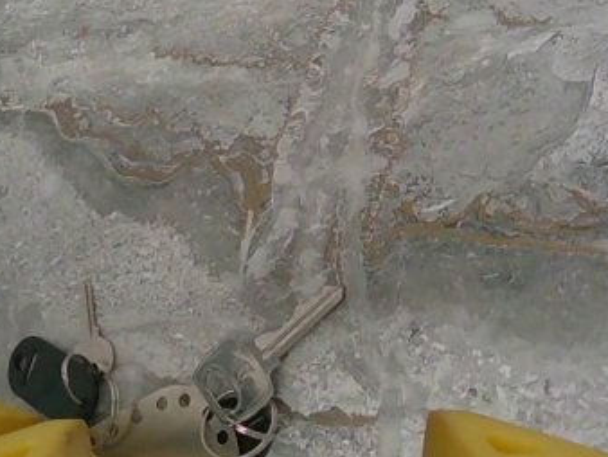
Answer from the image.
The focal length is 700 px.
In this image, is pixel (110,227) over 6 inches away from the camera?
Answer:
Yes
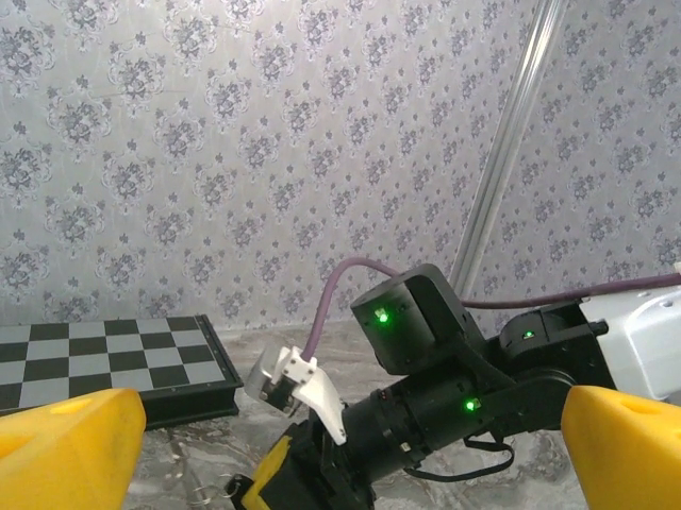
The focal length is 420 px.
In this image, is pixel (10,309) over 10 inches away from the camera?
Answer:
Yes
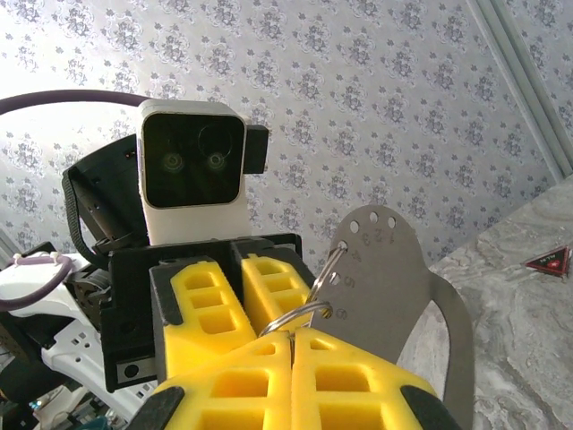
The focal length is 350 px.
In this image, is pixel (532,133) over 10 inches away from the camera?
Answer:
Yes
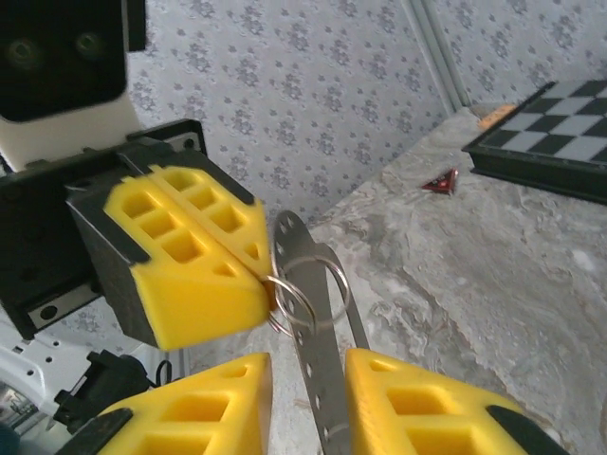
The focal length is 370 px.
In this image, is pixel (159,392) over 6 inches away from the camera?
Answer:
No
